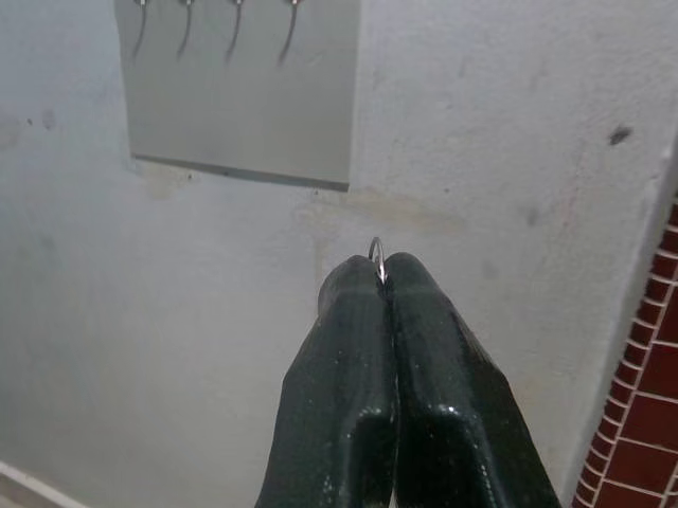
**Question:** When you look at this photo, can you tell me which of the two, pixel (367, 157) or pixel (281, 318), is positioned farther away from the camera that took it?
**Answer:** pixel (281, 318)

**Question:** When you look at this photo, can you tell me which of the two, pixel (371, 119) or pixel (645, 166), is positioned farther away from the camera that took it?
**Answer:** pixel (371, 119)

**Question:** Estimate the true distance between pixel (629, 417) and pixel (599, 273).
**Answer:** around 0.13 m

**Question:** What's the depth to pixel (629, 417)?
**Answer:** around 0.36 m

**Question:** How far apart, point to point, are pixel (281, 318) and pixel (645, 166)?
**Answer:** around 0.39 m

